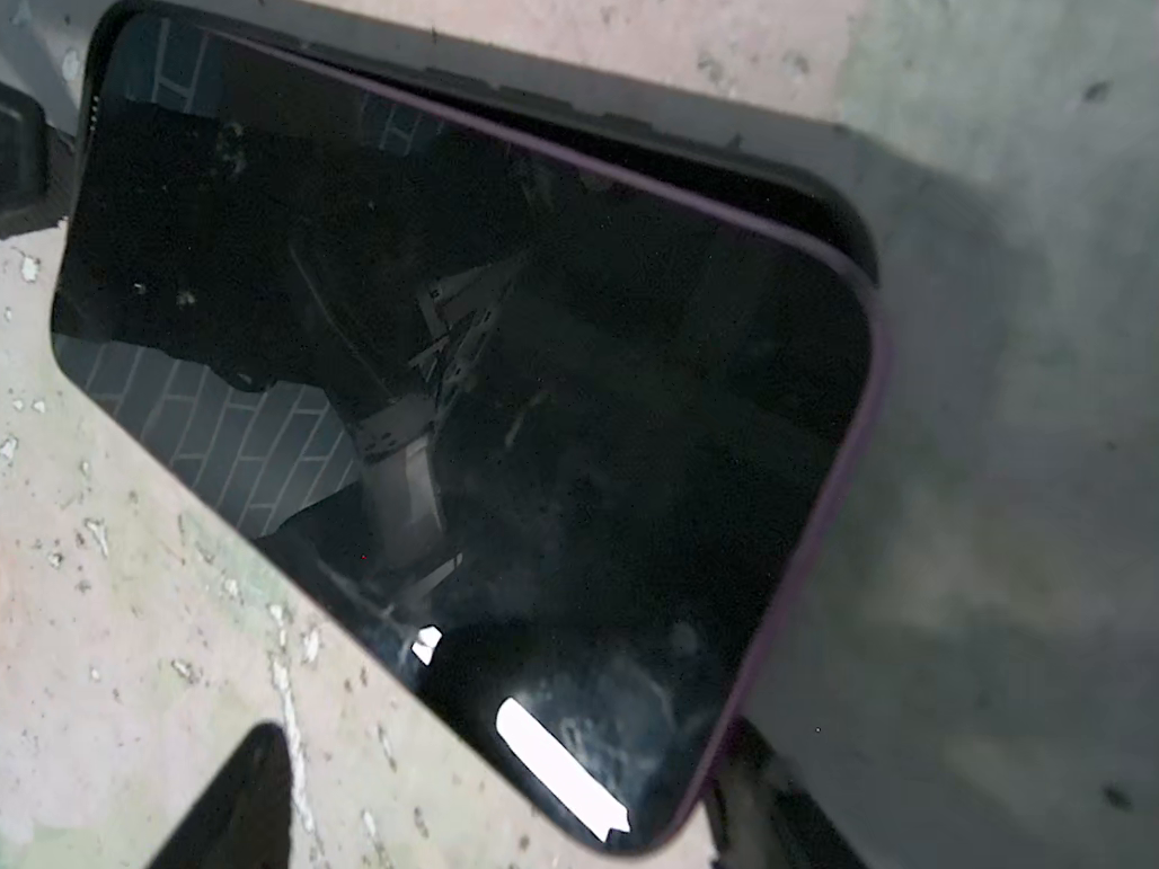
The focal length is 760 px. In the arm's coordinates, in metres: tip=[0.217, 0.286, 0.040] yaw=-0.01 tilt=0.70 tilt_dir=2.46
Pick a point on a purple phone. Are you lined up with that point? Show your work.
Purple phone: pixel (494, 352)
Where the gripper would land, going straight down: (515, 725)
Offset right in the image ≈ -0.004 m
Offset up in the image ≈ 0.046 m
Image right, in the arm's axes = (cos(yaw), sin(yaw)) = (cos(-0.01), sin(-0.01)) = (1.000, -0.010)
Image up, in the arm's axes = (-sin(yaw), cos(yaw)) = (0.010, 1.000)
Move = offset right × image right + offset up × image up = -0.004 × (1.000, -0.010) + 0.046 × (0.010, 1.000) = (-0.004, 0.046) m
Goal = tip + move = (0.217, 0.286) + (-0.004, 0.046) = (0.213, 0.332) m
Distance to move = √((-0.004)² + 0.046²) = 0.046 m
Lined up (within 0.02 m)? 0.046 ≥ 0.02, so no
